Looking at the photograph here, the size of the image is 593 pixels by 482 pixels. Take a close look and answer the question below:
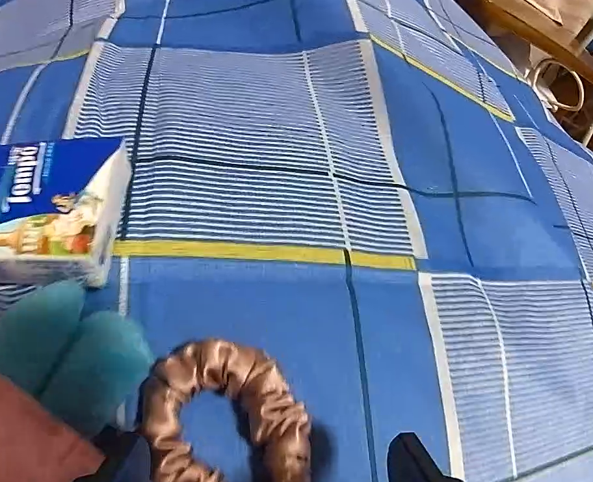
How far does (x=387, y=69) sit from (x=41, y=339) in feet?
0.773

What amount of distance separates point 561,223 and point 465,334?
6.30 inches

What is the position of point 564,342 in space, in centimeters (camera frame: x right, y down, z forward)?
(16.5, 5.1, 19.9)

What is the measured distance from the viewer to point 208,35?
9.72 inches

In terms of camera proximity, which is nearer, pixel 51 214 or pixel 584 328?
pixel 51 214

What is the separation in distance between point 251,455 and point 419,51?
284 mm

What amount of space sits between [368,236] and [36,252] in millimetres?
142

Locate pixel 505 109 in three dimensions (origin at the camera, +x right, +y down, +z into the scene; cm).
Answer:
(19.0, -12.9, 31.9)

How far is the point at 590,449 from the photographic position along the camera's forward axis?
17.0 cm

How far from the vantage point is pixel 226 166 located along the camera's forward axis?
0.185 metres

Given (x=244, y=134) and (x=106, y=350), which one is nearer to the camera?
(x=106, y=350)

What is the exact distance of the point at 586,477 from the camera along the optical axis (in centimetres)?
16.0

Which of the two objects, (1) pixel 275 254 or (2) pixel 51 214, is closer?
(2) pixel 51 214

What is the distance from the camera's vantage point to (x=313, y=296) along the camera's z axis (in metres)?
0.164

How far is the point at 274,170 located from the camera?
0.192m

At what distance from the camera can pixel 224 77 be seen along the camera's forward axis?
222 millimetres

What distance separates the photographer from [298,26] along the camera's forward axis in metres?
0.249

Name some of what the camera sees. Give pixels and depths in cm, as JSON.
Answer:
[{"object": "dusty pink fabric panel", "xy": [9, 434], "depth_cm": 7.5}]
